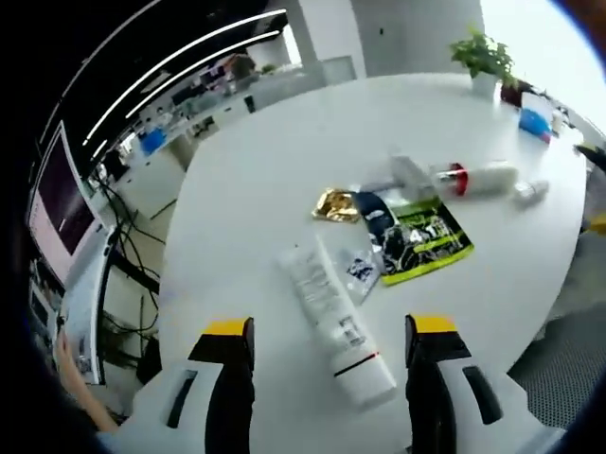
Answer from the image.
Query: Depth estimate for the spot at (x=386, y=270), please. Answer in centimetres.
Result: That's 19.9 cm.
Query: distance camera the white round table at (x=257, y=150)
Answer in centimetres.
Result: Around 47.1 cm.
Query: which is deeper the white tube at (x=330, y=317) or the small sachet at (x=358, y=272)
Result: The small sachet is the farther one.
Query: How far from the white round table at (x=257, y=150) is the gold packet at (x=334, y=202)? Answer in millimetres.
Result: Straight line: 318 mm.
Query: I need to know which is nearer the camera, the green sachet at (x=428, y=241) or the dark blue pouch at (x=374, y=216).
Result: Looks like the green sachet.
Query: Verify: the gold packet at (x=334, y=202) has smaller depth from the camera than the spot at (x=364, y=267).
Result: no
